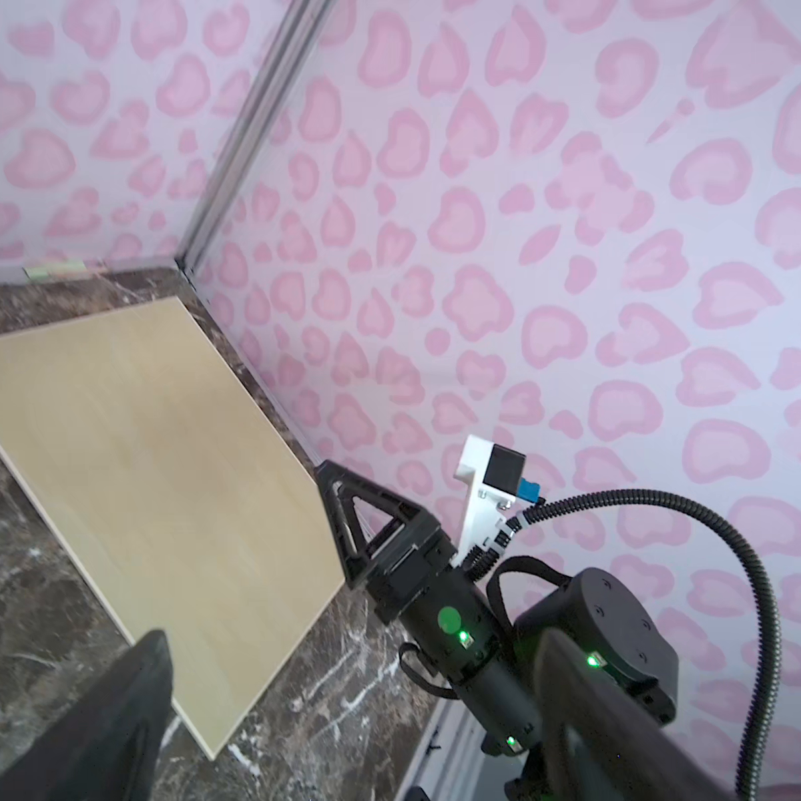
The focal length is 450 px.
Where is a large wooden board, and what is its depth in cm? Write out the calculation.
Location: (159, 474)
Edges: (57, 323), (287, 657)
Span in the image = √((287 - 57)² + (657 - 323)²) = 406 px
Actual span ≈ 44.6 cm
Depth = focal length × actual span / span in the image = 450 × 44.6 / 406 = 49.4 cm
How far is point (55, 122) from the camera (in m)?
0.461
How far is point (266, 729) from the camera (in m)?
0.450
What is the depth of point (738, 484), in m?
0.462
